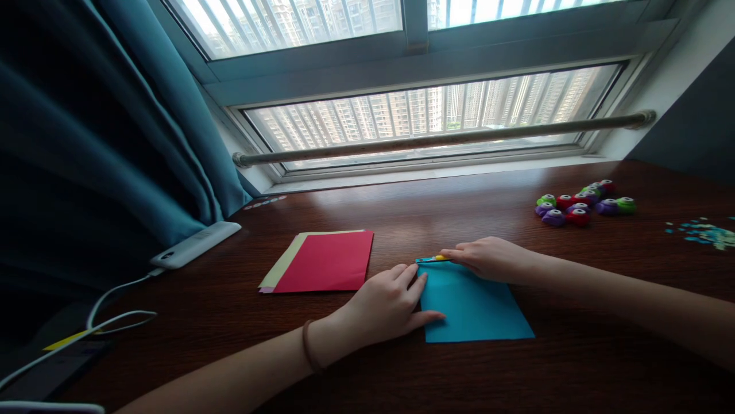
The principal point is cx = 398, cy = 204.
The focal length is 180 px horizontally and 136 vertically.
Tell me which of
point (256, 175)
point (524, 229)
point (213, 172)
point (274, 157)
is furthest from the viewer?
point (256, 175)

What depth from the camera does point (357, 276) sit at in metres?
0.291

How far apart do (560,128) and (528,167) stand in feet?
0.580

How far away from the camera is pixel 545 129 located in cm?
46.8

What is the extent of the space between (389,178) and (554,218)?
471 millimetres

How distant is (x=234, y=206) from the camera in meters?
0.524

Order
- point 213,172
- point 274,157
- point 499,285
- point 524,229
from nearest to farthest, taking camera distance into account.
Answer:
point 499,285 < point 524,229 < point 213,172 < point 274,157

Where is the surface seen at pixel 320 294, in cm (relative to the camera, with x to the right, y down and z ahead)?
(-12.1, 18.5, 27.7)

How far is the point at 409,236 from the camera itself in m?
0.361

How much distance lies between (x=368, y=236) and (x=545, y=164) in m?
0.680

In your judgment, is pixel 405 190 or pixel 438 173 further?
pixel 438 173

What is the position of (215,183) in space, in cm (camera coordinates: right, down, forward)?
(-45.4, -6.9, 44.1)

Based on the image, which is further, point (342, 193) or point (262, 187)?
point (262, 187)

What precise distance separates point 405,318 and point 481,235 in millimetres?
227

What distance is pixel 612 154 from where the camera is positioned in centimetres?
55.7

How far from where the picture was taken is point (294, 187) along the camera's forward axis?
2.124 feet

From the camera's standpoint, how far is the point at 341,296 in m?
0.270

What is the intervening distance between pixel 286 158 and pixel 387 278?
0.547 meters

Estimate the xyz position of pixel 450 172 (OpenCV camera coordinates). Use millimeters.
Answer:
(188, -152, 644)

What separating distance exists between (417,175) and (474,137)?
0.231 meters

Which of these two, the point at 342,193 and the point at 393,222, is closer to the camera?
the point at 393,222

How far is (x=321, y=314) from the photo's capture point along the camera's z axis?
0.832 ft

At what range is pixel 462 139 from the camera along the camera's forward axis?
1.640ft
